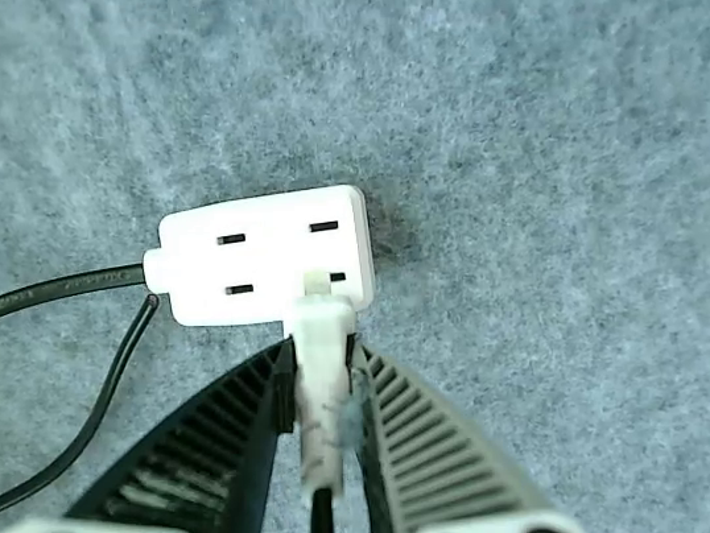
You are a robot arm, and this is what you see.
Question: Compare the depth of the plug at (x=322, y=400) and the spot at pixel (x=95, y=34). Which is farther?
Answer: the spot at pixel (x=95, y=34)

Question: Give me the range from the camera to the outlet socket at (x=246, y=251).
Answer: 0.156 metres

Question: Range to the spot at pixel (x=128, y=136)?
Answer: 0.173 metres

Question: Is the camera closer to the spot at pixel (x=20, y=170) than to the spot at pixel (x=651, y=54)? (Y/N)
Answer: N

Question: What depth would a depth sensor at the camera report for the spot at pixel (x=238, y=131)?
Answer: 0.171 metres

